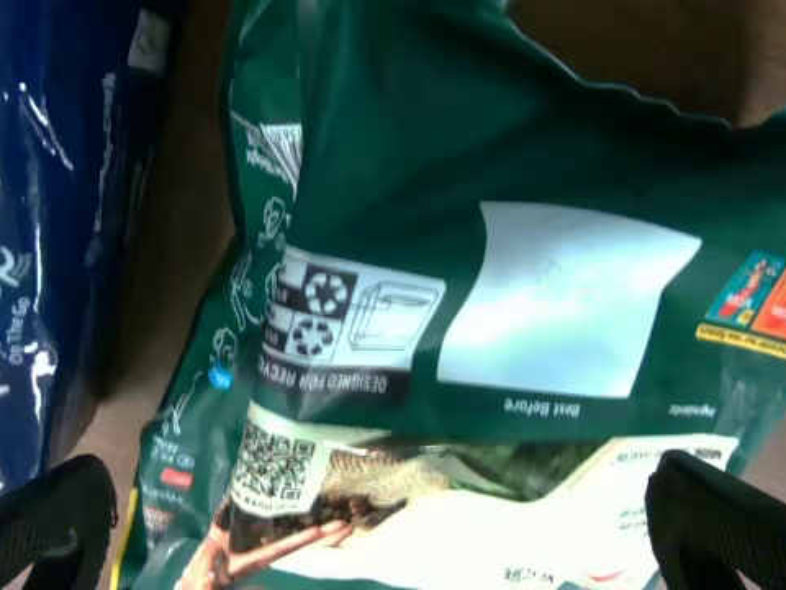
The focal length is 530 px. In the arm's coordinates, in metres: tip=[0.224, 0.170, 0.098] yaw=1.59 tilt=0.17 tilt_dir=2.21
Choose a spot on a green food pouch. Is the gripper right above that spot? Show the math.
Green food pouch: pixel (546, 271)
Where the gripper would land: (377, 427)
Offset right in the picture ≈ 0.038 m
Offset up in the picture ≈ 0.030 m
Picture right, in the arm's axes = (cos(yaw), sin(yaw)) = (cos(1.59), sin(1.59)) = (-0.019, 1.000)
Picture up, in the arm's axes = (-sin(yaw), cos(yaw)) = (-1.000, -0.019)
Move = offset right · picture right + offset up · picture up = 0.038 · (-0.019, 1.000) + 0.030 · (-1.000, -0.019) = (-0.031, 0.037) m
Goal = tip + move = (0.224, 0.170) + (-0.031, 0.037) = (0.193, 0.207) m
Length of the move = √((-0.031)² + 0.037²) = 0.048 m
Lined up (within 0.02 m)? 0.048 ≥ 0.02, so no
